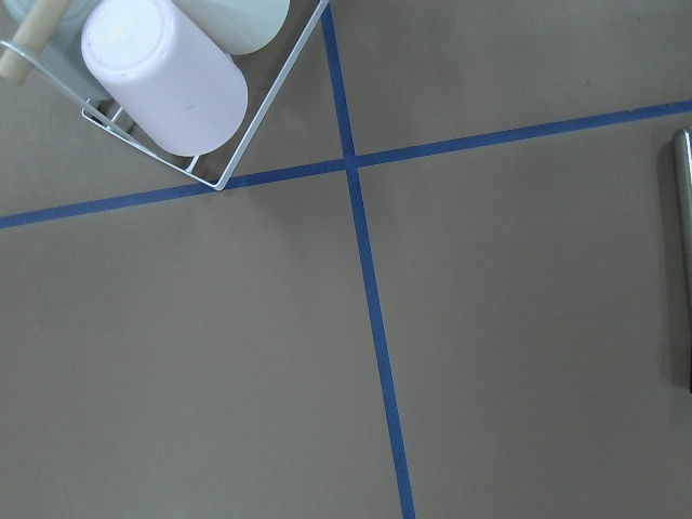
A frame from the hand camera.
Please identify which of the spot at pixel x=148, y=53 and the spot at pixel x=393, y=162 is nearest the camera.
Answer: The spot at pixel x=148, y=53.
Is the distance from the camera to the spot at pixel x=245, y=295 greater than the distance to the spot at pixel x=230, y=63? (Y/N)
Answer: Y.
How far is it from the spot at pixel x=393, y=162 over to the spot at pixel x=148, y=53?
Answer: 8.3 inches.
